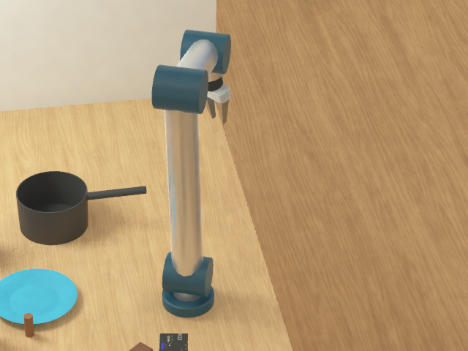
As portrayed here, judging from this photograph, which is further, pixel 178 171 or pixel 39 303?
pixel 39 303

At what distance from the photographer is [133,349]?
4.07m

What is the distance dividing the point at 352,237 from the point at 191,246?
1.60 meters

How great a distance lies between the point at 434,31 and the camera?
22.276ft

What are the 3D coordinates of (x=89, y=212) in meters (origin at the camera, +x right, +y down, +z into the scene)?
(-0.415, 0.106, 4.609)

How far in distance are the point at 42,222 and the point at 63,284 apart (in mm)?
213

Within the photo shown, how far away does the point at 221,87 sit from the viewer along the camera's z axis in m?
4.30

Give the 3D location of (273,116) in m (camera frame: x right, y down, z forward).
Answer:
(0.155, -0.229, 6.245)

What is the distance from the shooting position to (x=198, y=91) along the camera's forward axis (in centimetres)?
376.9

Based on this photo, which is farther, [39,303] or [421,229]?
[421,229]

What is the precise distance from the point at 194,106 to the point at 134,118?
1.25 m

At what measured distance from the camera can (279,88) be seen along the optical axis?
641.1 centimetres

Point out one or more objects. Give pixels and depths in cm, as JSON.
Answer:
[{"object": "cylinder", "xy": [28, 325], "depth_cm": 414.0}, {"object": "pot", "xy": [58, 206], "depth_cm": 462.4}]

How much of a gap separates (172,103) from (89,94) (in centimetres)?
130.4

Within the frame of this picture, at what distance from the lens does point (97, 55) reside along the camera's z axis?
4981 mm

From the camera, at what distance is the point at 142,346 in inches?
160.43

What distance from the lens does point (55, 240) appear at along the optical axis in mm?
4475

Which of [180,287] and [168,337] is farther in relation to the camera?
[180,287]
